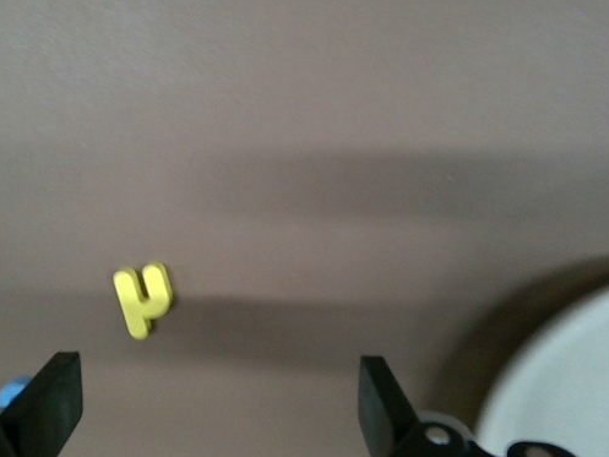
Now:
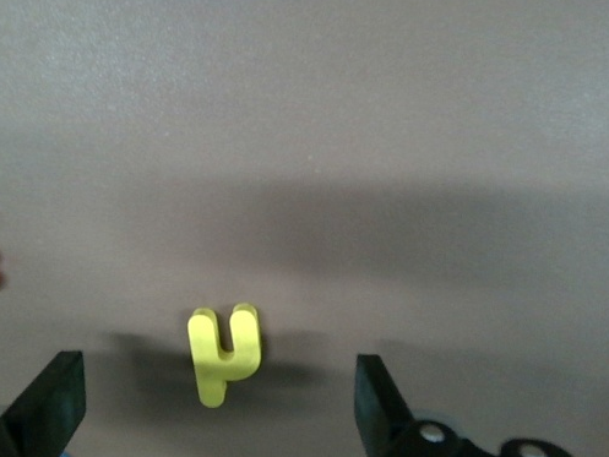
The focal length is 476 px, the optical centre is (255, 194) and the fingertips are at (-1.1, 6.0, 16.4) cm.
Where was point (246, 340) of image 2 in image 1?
[157, 289]
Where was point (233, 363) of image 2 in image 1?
[150, 305]
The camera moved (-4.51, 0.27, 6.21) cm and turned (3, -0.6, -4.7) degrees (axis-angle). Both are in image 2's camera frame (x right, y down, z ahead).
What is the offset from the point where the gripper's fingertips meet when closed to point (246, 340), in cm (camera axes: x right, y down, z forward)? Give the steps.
Same point in image 1: (157, 289)
Lens distortion: small
Corrected for the turn = (157, 289) rotated by (-3, 0.6, 4.7) degrees = (153, 307)
Parallax in x = 153 - 246 = -93 px
Pixels from centre = 153 - 255 = -102 px
Depth = (focal length · move right - pixels from centre · move ahead) / parallax = (476 · (-4.51) - (-102) · 6.21) / (-93) = (-2146.76 - (-633.42)) / (-93) = -1513.34 / (-93) = 16.3 cm
Right of the camera = (x - centre x) · depth / focal length = (246 - 255) · 16.3 / 476 = -0.3 cm
Down from the camera = (y - centre y) · depth / focal length = (340 - 194) · 16.3 / 476 = 5.0 cm
Offset = (right, down, depth) - fingertips = (-0.3, 5.0, 16.3) - (-1.1, 6.0, 16.4) = (0.8, -1.0, -0.1) cm
If I closed now, would that point be between the fingertips? yes
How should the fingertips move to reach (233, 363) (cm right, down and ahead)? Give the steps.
Same point in image 1: (150, 305)
Lens distortion: small
Corrected for the turn = (150, 305) rotated by (-3, 0.6, 4.7) degrees = (144, 322)
Parallax in x = 144 - 233 = -89 px
Pixels from centre = 144 - 255 = -111 px
Depth = (focal length · move right - pixels from centre · move ahead) / parallax = (476 · (-4.51) - (-111) · 6.21) / (-89) = (-2146.76 - (-689.31)) / (-89) = -1457.45 / (-89) = 16.4 cm
Right of the camera = (x - centre x) · depth / focal length = (233 - 255) · 16.4 / 476 = -0.8 cm
Down from the camera = (y - centre y) · depth / focal length = (363 - 194) · 16.4 / 476 = 5.8 cm
Offset = (right, down, depth) - fingertips = (-0.8, 5.8, 16.4) - (-1.1, 6.0, 16.4) = (0.3, -0.2, 0.0) cm
If I closed now, would that point be between the fingertips? yes
